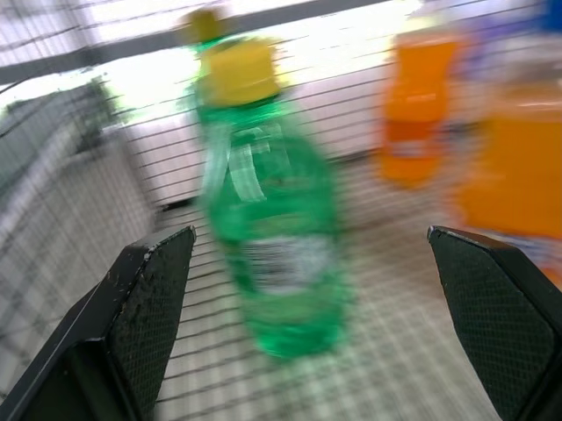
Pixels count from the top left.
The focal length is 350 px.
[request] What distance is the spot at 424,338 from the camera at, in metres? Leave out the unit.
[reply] 0.191
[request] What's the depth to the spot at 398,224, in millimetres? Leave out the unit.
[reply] 268
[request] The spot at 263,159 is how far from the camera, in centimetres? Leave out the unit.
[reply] 13.6
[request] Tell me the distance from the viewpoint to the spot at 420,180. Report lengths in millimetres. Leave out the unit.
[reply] 297
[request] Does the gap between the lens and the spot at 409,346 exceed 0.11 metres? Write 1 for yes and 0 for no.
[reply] 1
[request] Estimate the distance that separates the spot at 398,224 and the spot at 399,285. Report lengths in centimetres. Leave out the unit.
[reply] 6.2
